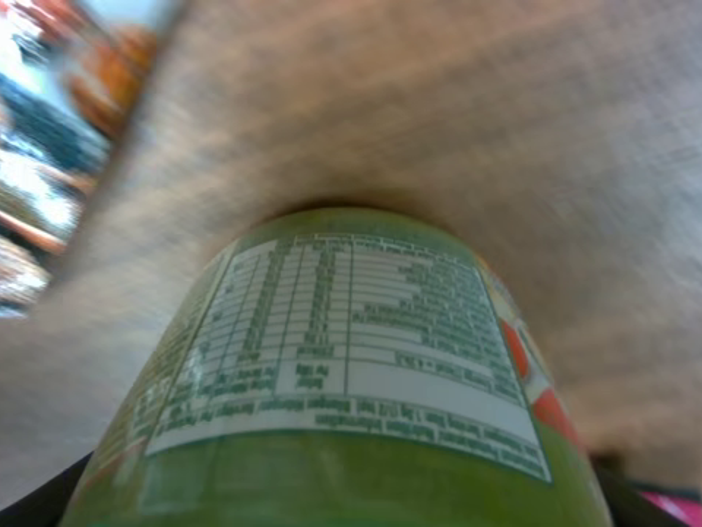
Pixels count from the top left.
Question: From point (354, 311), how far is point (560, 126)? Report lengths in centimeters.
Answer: Just about 4.5 cm.

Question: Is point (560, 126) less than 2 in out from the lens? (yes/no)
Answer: No.

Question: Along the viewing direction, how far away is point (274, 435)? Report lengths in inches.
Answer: It's roughly 2.0 in from the lens.

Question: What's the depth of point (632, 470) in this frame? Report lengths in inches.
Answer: Estimated at 5.1 in.

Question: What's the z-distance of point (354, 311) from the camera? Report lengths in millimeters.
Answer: It's about 64 mm away.

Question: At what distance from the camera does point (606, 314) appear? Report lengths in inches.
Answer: Estimated at 3.9 in.

